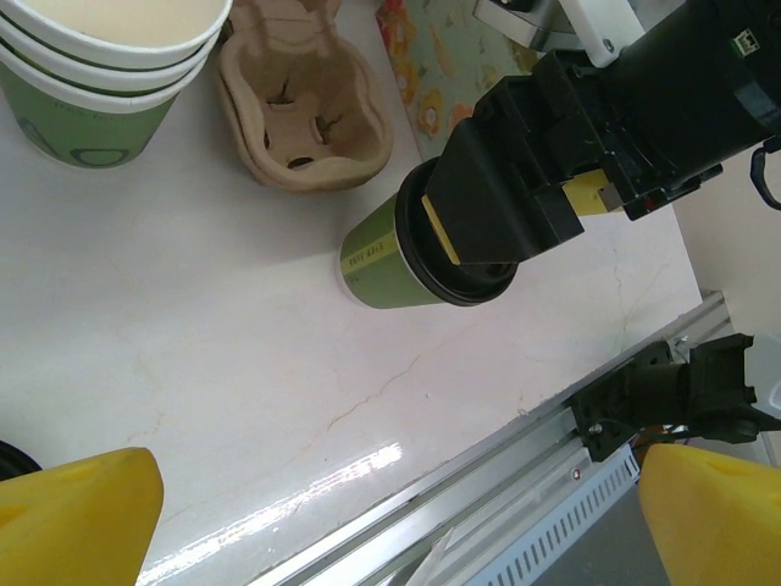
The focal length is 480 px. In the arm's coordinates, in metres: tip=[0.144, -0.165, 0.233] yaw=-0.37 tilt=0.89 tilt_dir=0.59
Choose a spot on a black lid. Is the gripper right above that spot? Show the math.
Black lid: at (465, 286)
Going straight down, the gripper lands at: (176, 432)
Error right in the picture ~ 0.118 m
Error up in the picture ~ 0.077 m
Picture right, in the arm's axes = (cos(yaw), sin(yaw)) = (cos(-0.37), sin(-0.37)) = (0.932, -0.362)
Picture up, in the arm's axes = (-sin(yaw), cos(yaw)) = (0.362, 0.932)
Move = error right * picture right + error up * picture up = 0.118 * (0.932, -0.362) + 0.077 * (0.362, 0.932) = (0.138, 0.029) m
Target = tip + move = (0.144, -0.165) + (0.138, 0.029) = (0.282, -0.136) m
Length of the move = sqrt(0.138**2 + 0.029**2) = 0.141 m
Lined up (within 0.02 m)? 0.141 >= 0.02, so no
